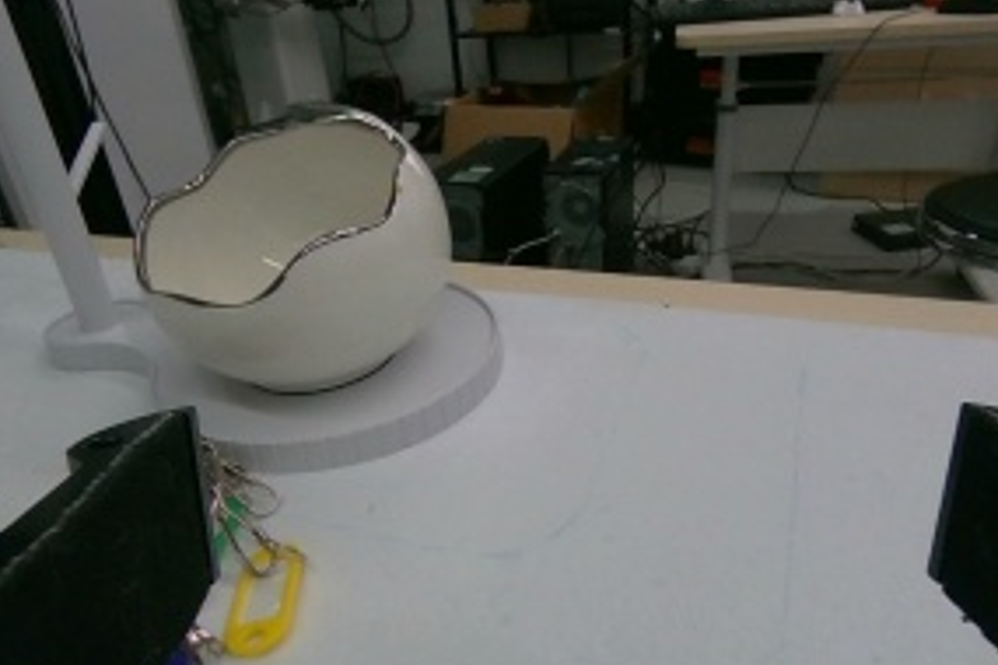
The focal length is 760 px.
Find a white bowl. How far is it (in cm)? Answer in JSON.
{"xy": [334, 274], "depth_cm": 28.3}
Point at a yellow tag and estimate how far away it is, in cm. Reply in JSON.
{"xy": [257, 635], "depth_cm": 23.6}
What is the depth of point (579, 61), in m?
2.87
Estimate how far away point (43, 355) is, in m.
0.42
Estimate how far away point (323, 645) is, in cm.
23.3
